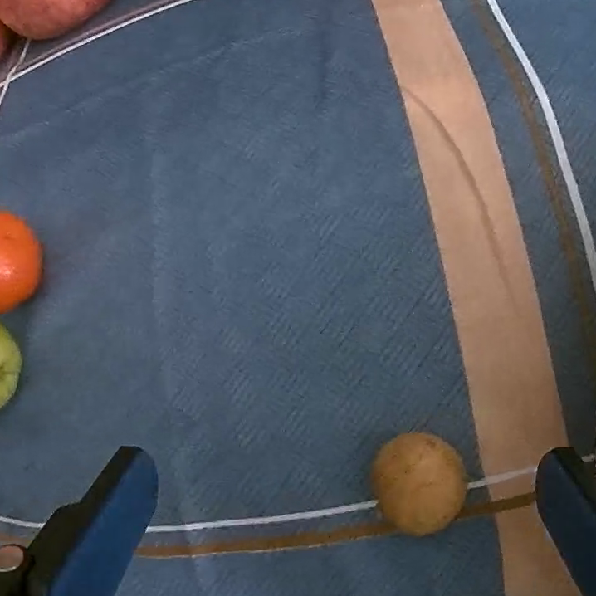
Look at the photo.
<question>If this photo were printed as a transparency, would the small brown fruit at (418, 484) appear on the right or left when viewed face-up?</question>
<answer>right</answer>
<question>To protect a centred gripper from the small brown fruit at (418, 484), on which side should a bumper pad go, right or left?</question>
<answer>right</answer>
